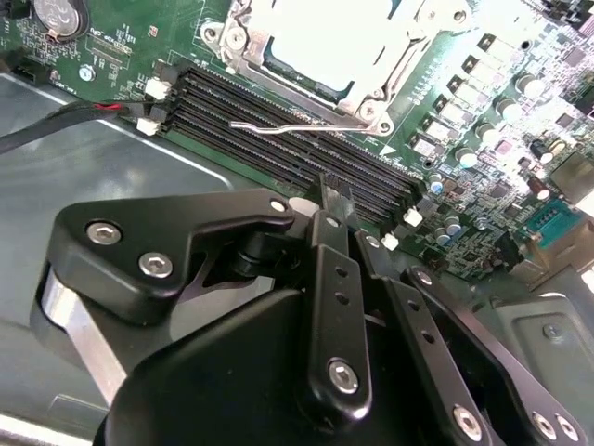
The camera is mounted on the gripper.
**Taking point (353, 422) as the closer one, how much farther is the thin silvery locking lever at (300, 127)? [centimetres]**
12.5 cm

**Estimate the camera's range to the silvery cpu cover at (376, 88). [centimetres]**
16.9 cm

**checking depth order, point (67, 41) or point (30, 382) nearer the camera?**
point (30, 382)

